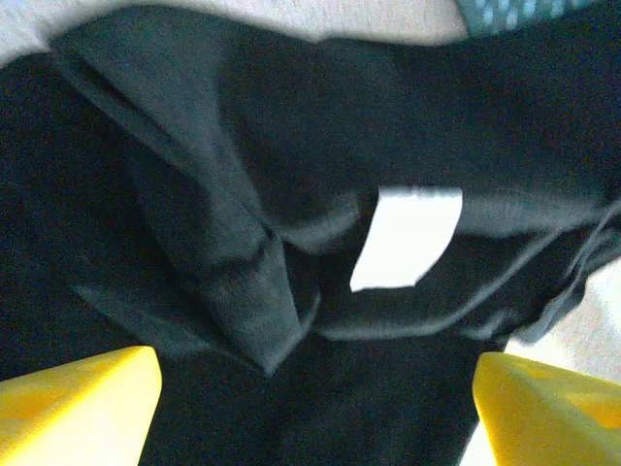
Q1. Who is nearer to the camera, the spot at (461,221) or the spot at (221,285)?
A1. The spot at (221,285).

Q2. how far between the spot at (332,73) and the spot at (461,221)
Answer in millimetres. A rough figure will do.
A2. Roughly 75 mm.

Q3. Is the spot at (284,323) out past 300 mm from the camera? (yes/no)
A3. No.

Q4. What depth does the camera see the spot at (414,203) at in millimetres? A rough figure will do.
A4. Roughly 132 mm.

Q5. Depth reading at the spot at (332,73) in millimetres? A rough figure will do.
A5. Roughly 145 mm.

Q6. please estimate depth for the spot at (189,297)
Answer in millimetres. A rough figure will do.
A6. Roughly 134 mm.

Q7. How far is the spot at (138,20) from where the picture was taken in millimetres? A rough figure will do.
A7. Roughly 114 mm.

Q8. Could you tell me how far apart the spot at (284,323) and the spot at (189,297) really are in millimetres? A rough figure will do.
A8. Roughly 35 mm.

